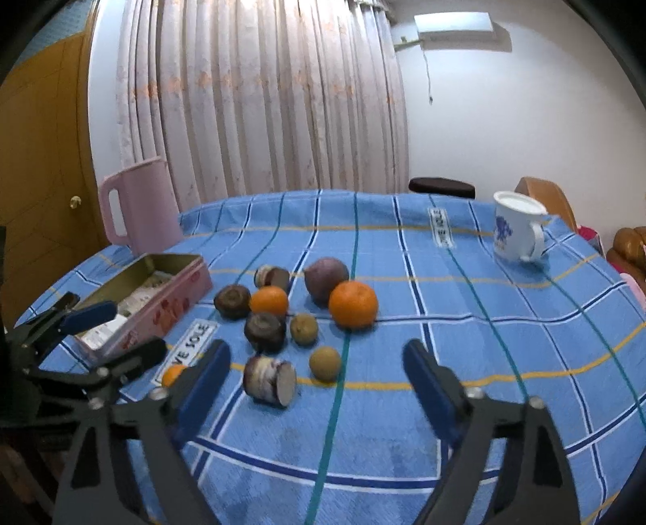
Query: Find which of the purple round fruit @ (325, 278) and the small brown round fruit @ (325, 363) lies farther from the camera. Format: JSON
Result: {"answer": "purple round fruit"}
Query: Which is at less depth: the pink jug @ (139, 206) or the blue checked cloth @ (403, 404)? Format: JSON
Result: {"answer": "blue checked cloth"}
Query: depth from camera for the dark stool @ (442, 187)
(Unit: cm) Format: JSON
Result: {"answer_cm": 175.1}
